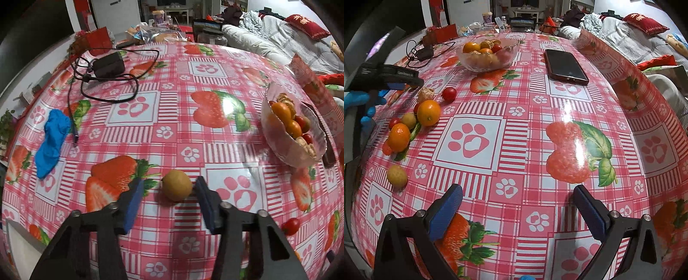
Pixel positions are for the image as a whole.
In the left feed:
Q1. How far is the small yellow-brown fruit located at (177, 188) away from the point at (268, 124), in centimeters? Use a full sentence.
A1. The estimated distance from the point at (268, 124) to the small yellow-brown fruit located at (177, 188) is 12.3 cm.

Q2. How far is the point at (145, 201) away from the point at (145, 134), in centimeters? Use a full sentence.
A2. The estimated distance from the point at (145, 134) to the point at (145, 201) is 7.6 cm.

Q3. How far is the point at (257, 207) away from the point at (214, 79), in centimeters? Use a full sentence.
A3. The estimated distance from the point at (214, 79) to the point at (257, 207) is 21.0 cm.

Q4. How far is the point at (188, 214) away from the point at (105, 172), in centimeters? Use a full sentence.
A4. The estimated distance from the point at (105, 172) to the point at (188, 214) is 9.6 cm.

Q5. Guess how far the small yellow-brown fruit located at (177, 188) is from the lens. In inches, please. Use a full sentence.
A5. The distance from the camera to the small yellow-brown fruit located at (177, 188) is 4.1 in.

